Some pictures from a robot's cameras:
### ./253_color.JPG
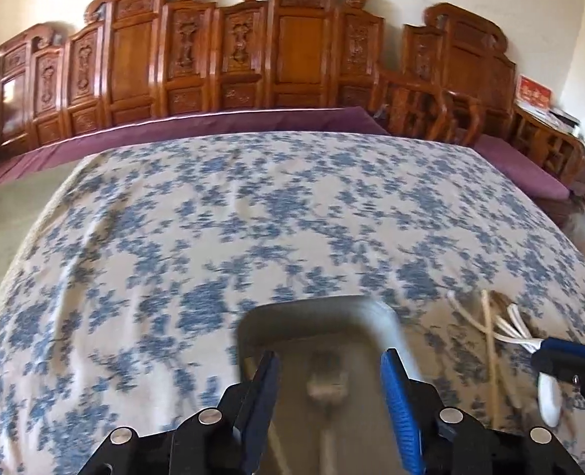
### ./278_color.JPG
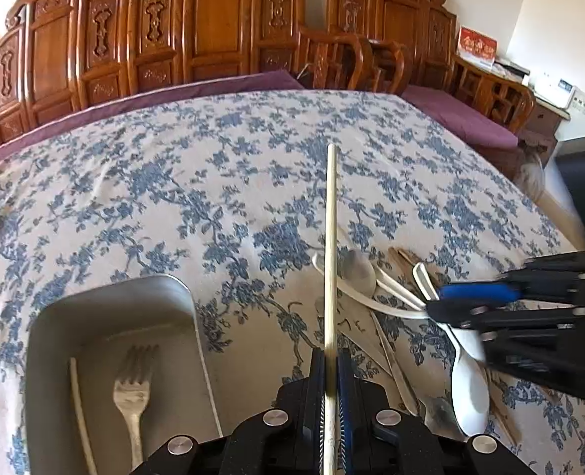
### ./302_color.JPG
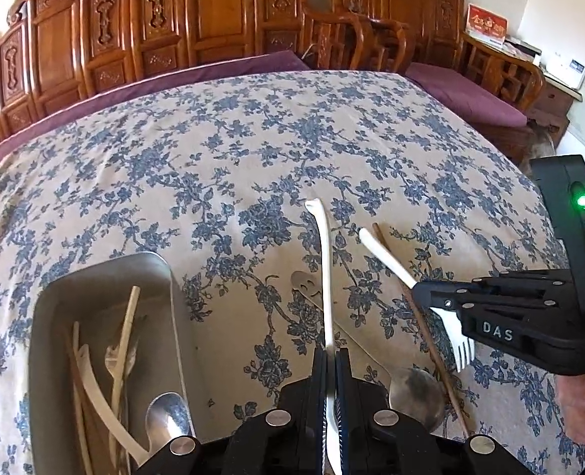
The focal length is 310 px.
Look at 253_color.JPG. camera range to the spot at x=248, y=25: 40.7 in.
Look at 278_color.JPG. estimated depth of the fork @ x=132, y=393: 6.0 in.
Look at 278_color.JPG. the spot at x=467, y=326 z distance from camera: 5.9 in.
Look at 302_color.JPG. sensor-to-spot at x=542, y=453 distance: 5.3 in.
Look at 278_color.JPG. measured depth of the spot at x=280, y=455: 2.5 in.
